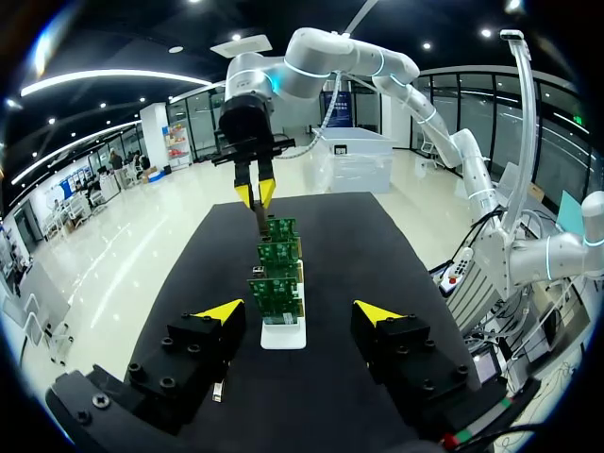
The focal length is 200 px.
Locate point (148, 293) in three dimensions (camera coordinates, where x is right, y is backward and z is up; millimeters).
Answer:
(-1431, -1349, -584)

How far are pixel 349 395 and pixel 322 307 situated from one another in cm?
18.9

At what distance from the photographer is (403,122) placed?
4.464m

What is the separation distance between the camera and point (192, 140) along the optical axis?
4889 millimetres

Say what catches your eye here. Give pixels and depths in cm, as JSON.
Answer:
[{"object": "optical module", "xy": [218, 389], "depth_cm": 22.4}]

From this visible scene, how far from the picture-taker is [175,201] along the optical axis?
3.023 m

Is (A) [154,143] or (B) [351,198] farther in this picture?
(A) [154,143]

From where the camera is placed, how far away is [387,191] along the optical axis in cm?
263.3

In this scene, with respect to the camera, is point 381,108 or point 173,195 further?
point 381,108

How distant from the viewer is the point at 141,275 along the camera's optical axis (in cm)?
153.6

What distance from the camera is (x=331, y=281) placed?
43.1 centimetres

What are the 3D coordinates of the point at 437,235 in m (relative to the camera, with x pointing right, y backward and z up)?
(1.452, -1.813, -0.063)

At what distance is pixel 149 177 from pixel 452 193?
729.8cm

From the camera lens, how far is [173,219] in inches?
97.30

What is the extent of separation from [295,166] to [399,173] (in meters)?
2.097

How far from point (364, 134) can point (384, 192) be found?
908 mm

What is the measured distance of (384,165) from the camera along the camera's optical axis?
2.414 meters

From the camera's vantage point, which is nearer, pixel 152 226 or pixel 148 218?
pixel 152 226
